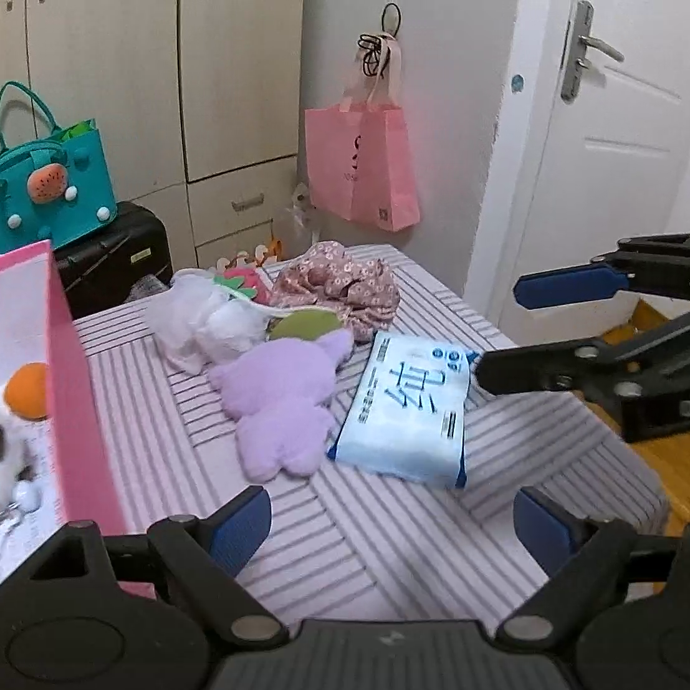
<question>Who's farther from the camera here, the black suitcase seen at (115, 260) or the blue tissue pack seen at (406, 414)?</question>
<answer>the black suitcase</answer>
<question>Who's farther from the camera here, the orange ball seen at (27, 390) or the white door seen at (603, 156)?</question>
<answer>the white door</answer>
<question>Who's farther from the camera here, the teal bag seen at (34, 180) or the white plush seen at (208, 320)?</question>
<answer>the teal bag</answer>
<question>Who's farther from the camera here, the floral cloth seen at (341, 287) or the purple plush seen at (278, 406)?</question>
<answer>the floral cloth</answer>
<question>Who's farther from the camera here, the striped table seen at (359, 549) or the pink bag seen at (361, 162)?</question>
<answer>the pink bag</answer>
<question>Give me the width of the blue tissue pack seen at (406, 414), please. No need to be exact.</question>
<answer>0.07 meters</answer>
